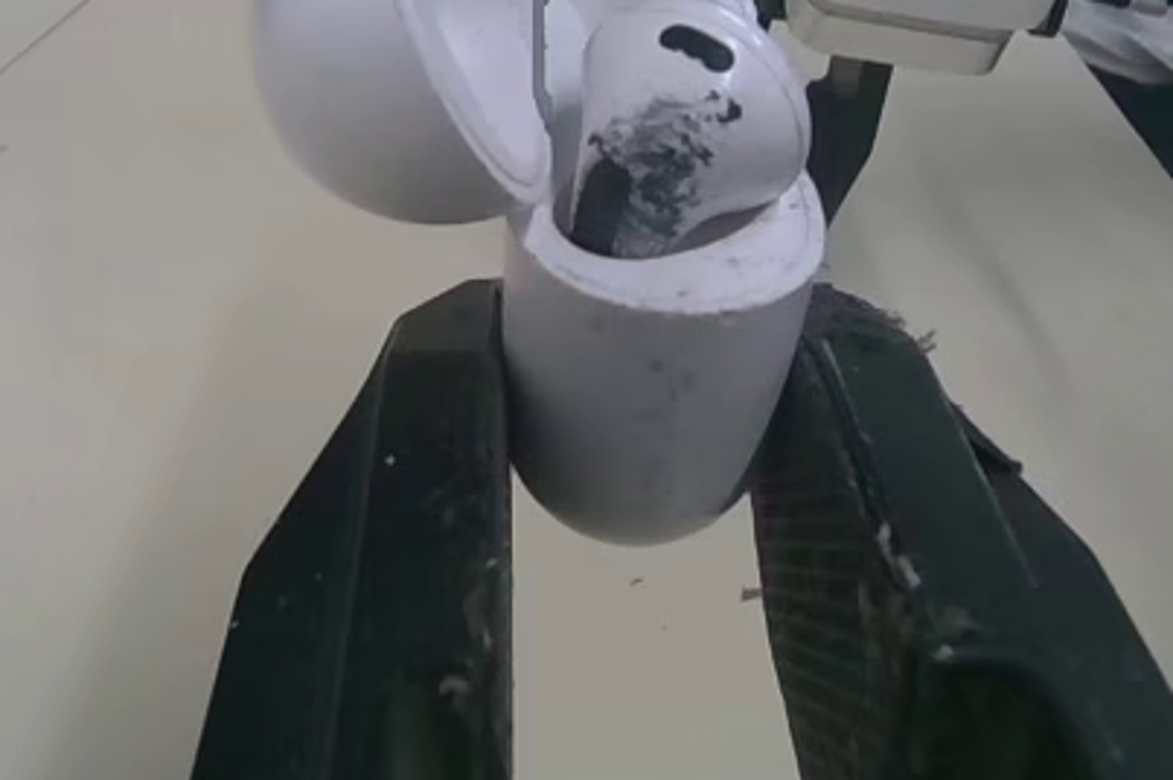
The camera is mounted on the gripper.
<question>If the lid drifted to the left in the image and the white earbud located at column 697, row 114 didn't move, would the two get closer horizontally?</question>
<answer>no</answer>
<question>A tight bounding box around the lid must grow to also include the white earbud located at column 697, row 114. Which side edge has to be pushed outward, the left or right one?</question>
<answer>right</answer>
